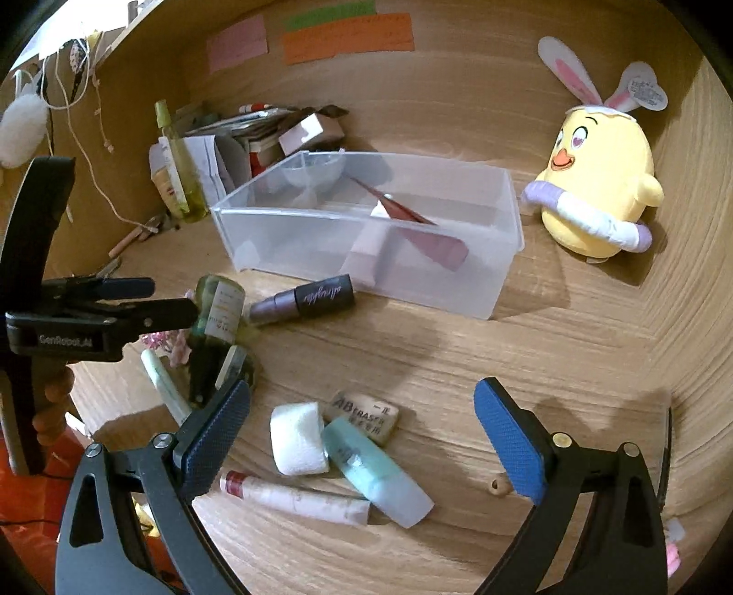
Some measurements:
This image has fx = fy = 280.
Straight-line distance, the purple lipstick at (305, 300) to the white sponge block at (298, 437): 11.0 centimetres.
The real-world distance between the point at (478, 523) and the mint tube at (378, 472) is approximately 6.5 centimetres.
In this image, the depth of the point at (127, 389) is roughly 18.0 centimetres.
Seen from the camera, the eraser at (364, 417) lies further off than the mint tube at (378, 472) by about 3.0 centimetres.
The z-distance from the camera to the white sponge block at (298, 437) is 12.1 centimetres.
From the point at (462, 170) to the eraser at (364, 417) it is 26.2 centimetres.
